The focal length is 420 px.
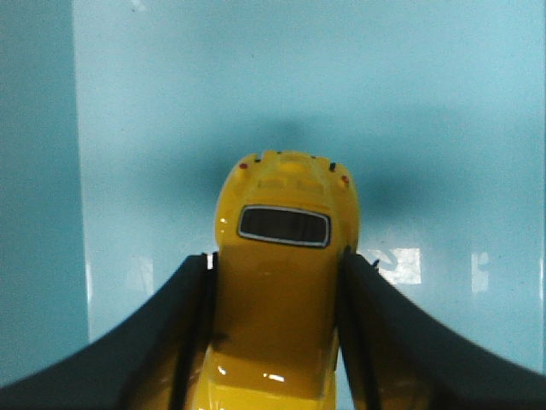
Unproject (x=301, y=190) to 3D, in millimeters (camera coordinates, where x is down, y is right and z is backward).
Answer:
(1, 8, -119)

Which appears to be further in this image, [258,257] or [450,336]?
[258,257]

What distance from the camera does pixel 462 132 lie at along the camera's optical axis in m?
0.197

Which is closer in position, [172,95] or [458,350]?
[458,350]

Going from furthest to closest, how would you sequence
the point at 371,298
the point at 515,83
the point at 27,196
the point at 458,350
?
the point at 515,83, the point at 27,196, the point at 371,298, the point at 458,350

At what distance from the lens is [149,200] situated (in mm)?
212

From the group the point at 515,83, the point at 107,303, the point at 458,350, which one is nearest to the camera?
the point at 458,350

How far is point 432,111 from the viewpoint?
0.649 ft

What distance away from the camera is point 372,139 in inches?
7.91

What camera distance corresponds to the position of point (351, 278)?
0.348ft

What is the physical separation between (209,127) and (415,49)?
10.5cm

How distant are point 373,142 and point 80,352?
16.0 cm

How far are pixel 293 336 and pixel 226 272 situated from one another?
24 mm

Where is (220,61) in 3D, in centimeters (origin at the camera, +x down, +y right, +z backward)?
(-6.1, -2.6, -20.6)

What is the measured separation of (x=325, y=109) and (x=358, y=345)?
0.418ft

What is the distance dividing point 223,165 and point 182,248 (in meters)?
0.047

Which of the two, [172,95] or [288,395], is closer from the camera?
[288,395]

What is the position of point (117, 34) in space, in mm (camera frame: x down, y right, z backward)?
(-75, -78, -210)

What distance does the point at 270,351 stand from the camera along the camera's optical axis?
110 millimetres

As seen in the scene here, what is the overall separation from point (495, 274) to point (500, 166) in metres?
0.051

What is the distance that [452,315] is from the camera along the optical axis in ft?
0.663

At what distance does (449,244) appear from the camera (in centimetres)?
20.0

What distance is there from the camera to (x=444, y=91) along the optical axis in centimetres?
19.7
